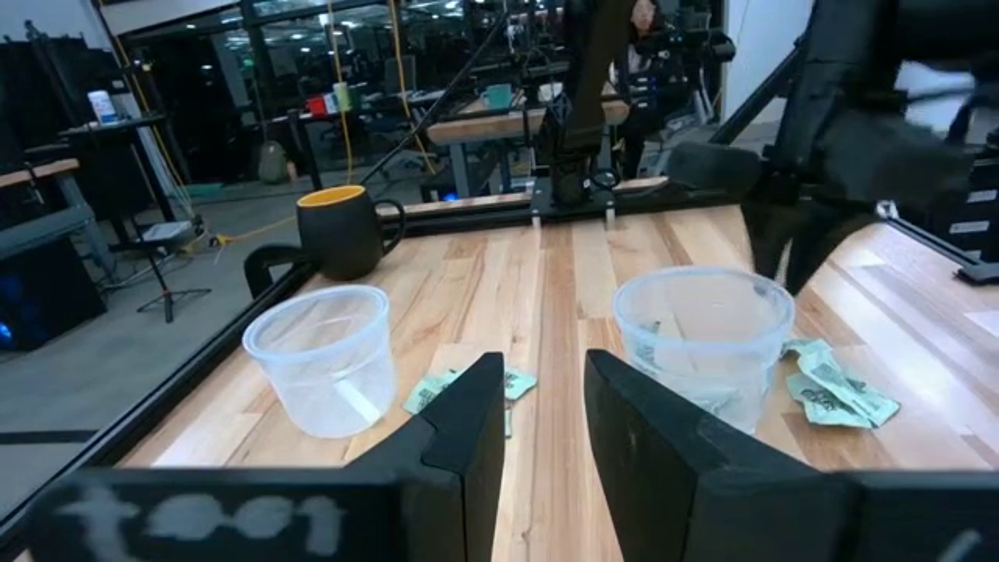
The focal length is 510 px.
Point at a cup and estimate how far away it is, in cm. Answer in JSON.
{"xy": [706, 317], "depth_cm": 32.2}
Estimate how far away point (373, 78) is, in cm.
444.1
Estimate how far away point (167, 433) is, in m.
0.412
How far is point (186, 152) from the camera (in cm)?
485.4
